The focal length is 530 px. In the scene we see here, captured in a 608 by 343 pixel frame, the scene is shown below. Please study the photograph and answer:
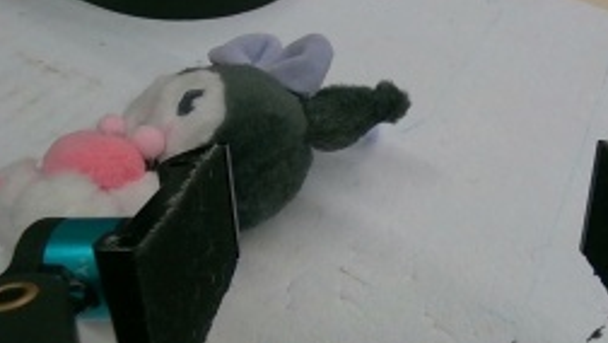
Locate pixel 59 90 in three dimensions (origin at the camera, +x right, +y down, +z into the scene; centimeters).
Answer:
(-10.9, -3.6, 25.2)

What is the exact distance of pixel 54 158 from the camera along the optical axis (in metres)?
0.15

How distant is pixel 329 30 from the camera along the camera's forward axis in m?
0.29

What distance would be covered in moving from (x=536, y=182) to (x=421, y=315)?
0.09 m

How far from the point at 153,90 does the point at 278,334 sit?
8.8 cm

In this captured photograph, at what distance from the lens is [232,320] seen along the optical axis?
0.571ft

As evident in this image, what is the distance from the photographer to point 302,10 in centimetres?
30.6

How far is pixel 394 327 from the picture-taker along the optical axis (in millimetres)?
172

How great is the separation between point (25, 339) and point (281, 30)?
0.25 metres

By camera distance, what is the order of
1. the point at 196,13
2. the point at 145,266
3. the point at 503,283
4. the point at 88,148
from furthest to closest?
the point at 196,13 → the point at 503,283 → the point at 88,148 → the point at 145,266

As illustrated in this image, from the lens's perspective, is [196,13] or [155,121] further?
[196,13]

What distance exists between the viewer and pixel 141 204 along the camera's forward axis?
151 millimetres

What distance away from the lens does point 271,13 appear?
0.995ft

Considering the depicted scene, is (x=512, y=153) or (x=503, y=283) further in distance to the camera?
(x=512, y=153)

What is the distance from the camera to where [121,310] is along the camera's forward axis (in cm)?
7.6

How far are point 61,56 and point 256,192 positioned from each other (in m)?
0.15

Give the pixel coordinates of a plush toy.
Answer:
(208, 134)

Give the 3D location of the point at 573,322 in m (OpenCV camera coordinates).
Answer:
(0.095, 0.053, 0.172)
